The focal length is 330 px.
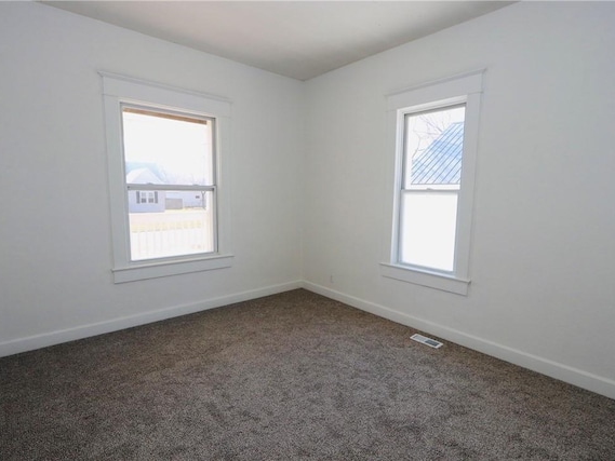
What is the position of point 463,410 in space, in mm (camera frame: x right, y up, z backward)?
(958, -1110, -2021)

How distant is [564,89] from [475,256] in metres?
1.35

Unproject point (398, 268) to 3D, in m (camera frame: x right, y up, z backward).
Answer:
(0.93, -0.39, -3.36)

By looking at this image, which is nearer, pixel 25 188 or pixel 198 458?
pixel 198 458

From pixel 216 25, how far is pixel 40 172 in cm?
189

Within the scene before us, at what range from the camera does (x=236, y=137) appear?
380cm

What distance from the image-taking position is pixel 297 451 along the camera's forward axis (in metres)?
1.70

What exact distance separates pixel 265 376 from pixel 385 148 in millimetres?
2412

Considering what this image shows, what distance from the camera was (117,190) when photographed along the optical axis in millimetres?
3052

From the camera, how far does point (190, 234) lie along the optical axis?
3636 mm

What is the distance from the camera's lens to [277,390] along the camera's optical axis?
88.3 inches

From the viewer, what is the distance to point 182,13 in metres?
2.69

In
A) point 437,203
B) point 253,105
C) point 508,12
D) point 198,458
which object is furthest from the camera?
point 253,105

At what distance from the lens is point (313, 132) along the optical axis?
4.24 m

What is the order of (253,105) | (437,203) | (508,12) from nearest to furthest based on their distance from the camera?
1. (508,12)
2. (437,203)
3. (253,105)

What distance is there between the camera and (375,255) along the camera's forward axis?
3594 mm

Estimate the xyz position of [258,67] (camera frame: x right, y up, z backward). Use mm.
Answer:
(-562, 1896, -3865)

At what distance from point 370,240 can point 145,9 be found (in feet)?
9.48

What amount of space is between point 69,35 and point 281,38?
5.72ft

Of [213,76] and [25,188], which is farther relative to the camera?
[213,76]

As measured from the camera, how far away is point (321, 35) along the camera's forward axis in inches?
118

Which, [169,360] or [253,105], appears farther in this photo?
[253,105]

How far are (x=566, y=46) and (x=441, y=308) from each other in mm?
2184
